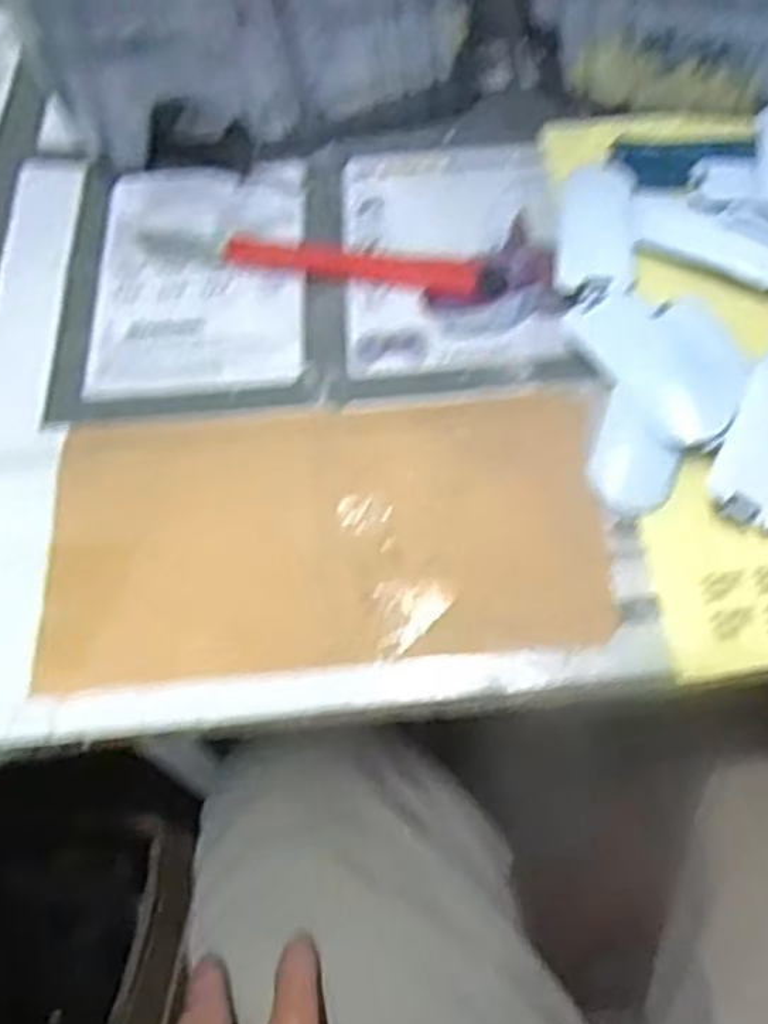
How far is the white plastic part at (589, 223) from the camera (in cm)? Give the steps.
Edges: (595, 164), (594, 289)
Physical size across the line of sight ≈ 5.6 cm
Size in pixels = √((595 − 594)² + (289 − 164)²) = 125 px
Focal length ≈ 970 px
Distance from the camera = focal length × physical size ÷ size in pixels = 970 × 5.6 ÷ 125 = 43.5 cm
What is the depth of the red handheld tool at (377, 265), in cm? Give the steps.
Edges: (218, 254), (502, 283)
Physical size across the line of sight ≈ 12.8 cm
Size in pixels = √((502 − 218)² + (283 − 254)²) = 285 px
Distance from the camera = focal length × physical size ÷ size in pixels = 970 × 12.8 ÷ 285 = 43.6 cm
